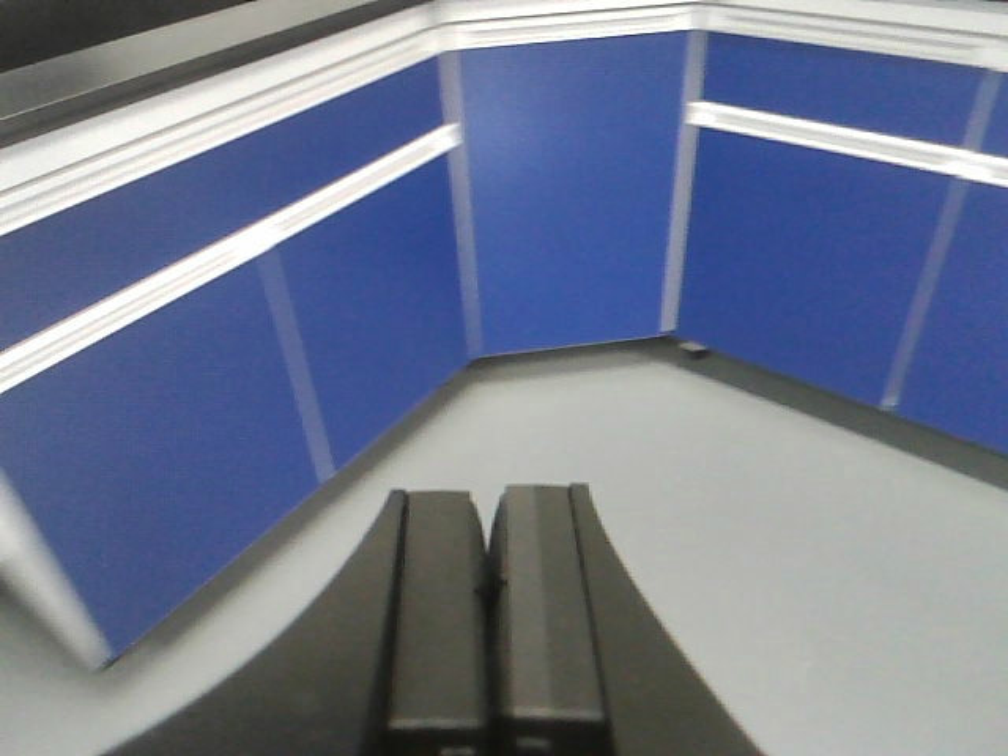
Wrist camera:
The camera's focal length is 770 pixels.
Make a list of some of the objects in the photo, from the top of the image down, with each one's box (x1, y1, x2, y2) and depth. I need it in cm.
1. blue cabinet: [461, 35, 685, 353]; 123.3 cm
2. blue cabinet: [704, 35, 983, 145]; 102.2 cm
3. blue cabinet: [0, 61, 441, 350]; 77.1 cm
4. blue cabinet: [679, 131, 948, 403]; 123.5 cm
5. blue cabinet: [277, 159, 468, 466]; 118.6 cm
6. blue cabinet: [898, 184, 1008, 452]; 119.5 cm
7. blue cabinet: [0, 265, 318, 652]; 94.6 cm

